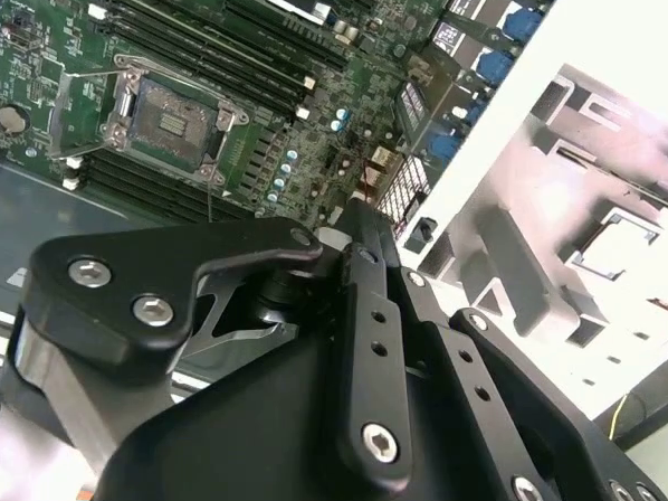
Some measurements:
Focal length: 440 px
### Estimate the true distance between the bright square near (620, 244) and the motherboard socket near (169, 120).
387 mm

### i need the depth for the motherboard socket near (169, 120)
335 mm

### What is the distance between the camera and the bright square near (620, 244)?
379 mm

### Tell me the distance from the viewpoint to the point at (616, 314).
448 mm

### Is the point at (324, 185) out past 560 mm from the camera? Reply YES or NO.
NO

### Length of the straight line joining the point at (263, 2) and the point at (324, 185)?
137 mm

### How far is the point at (388, 280) from me, looking through this camera?
131 mm

### By how much does the camera's distance to the point at (263, 2) exceed its distance to the point at (445, 196)?
93 mm

